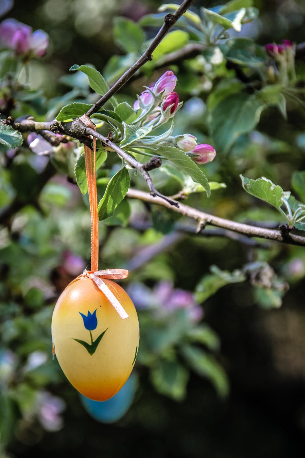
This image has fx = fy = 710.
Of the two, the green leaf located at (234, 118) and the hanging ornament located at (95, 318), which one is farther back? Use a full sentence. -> Comparing the hanging ornament located at (95, 318) and the green leaf located at (234, 118), the more distant object is the green leaf.
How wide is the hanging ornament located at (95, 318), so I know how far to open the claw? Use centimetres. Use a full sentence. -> The real width of the hanging ornament located at (95, 318) is roughly 3.9 centimetres.
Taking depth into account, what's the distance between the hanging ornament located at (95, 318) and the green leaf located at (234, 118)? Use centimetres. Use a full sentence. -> From the hanging ornament located at (95, 318) to the green leaf located at (234, 118) it is 19.2 centimetres.
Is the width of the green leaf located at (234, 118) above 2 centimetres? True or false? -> True
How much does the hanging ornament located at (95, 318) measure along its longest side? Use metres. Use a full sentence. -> Judging from the image, the hanging ornament located at (95, 318) is about 0.128 metres long.
